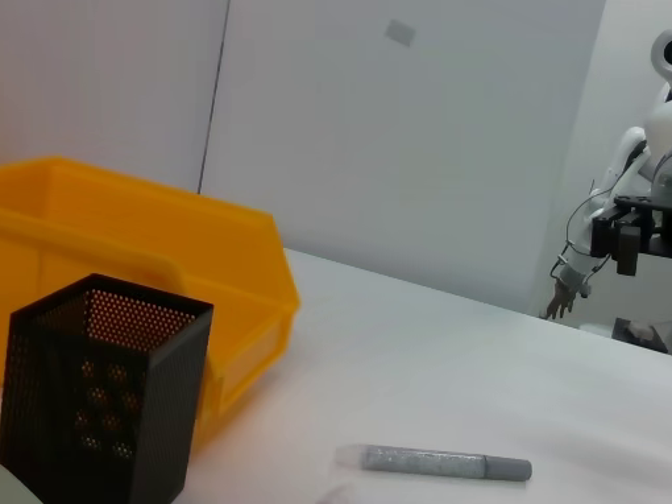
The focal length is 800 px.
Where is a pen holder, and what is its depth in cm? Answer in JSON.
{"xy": [107, 352], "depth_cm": 36.4}
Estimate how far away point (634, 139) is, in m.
2.221
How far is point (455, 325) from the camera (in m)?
0.788
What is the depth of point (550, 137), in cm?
87.7
